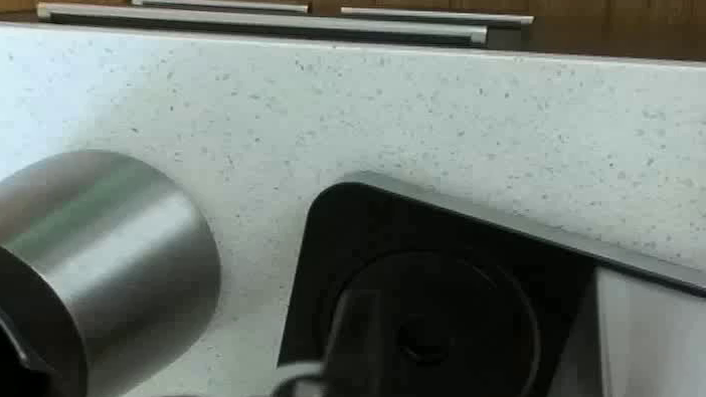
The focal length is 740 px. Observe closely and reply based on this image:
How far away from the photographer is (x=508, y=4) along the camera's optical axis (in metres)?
1.293

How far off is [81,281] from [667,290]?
31.0cm

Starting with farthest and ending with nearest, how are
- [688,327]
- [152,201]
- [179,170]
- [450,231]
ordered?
1. [179,170]
2. [152,201]
3. [450,231]
4. [688,327]

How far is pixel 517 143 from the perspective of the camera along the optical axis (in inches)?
17.07

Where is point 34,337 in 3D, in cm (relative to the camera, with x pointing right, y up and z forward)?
(-14.5, -6.4, 35.5)

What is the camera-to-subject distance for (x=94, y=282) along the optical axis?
40.1cm

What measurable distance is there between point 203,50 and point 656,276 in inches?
11.90

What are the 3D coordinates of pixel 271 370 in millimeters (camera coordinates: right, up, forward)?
(-57, -122, 527)

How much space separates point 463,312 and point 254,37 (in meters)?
0.210

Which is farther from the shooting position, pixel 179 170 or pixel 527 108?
pixel 179 170

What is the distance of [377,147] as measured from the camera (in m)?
0.459

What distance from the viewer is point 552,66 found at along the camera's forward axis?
1.366 ft

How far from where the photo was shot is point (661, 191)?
1.370 feet

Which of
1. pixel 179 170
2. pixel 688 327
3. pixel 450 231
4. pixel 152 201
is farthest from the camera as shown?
pixel 179 170

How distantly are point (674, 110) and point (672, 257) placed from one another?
9.0 cm

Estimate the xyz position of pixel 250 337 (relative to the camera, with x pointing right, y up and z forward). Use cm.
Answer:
(-7.1, -9.8, 52.4)

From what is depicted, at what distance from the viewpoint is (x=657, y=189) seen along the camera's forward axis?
16.45 inches

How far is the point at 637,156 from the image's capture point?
1.363 ft

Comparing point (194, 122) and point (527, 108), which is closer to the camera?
point (527, 108)

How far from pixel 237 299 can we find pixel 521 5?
3.115 feet

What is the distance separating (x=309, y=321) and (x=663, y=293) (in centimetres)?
21.2

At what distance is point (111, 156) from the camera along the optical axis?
0.488 m

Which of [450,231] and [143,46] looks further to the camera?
[143,46]
